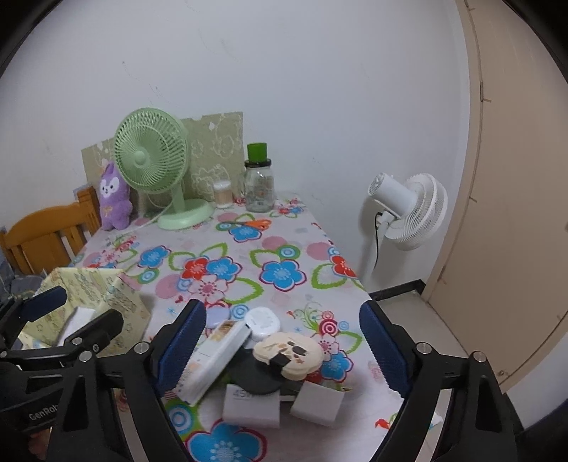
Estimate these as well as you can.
Nearer to camera: the white oval case @ (262, 321), or the table @ (284, 227)?
the white oval case
Tell me how far into the scene the lilac disc @ (218, 316) sits, measured from the camera. Give it in millimetres.
approx. 292 mm
Which is the far one, point (413, 251) or point (198, 402)?
point (413, 251)
What distance separates the black clip @ (250, 374) from the table @ (284, 227) in millimetres?
approx. 372 mm
Based on this photo, what's the distance between the white oval case @ (262, 321) and the long white remote @ (216, 355) in millimetres?
approx. 80 mm
I need to know: is the black clip @ (250, 374) over 100 mm from the camera? (Y/N)
Y
Tell me the distance from the viewpoint to the long white remote @ (216, 355). Give it in millimetres.
approx. 210 mm
How far does the camera sit from point (217, 223) in millimetres?
approx. 550 mm
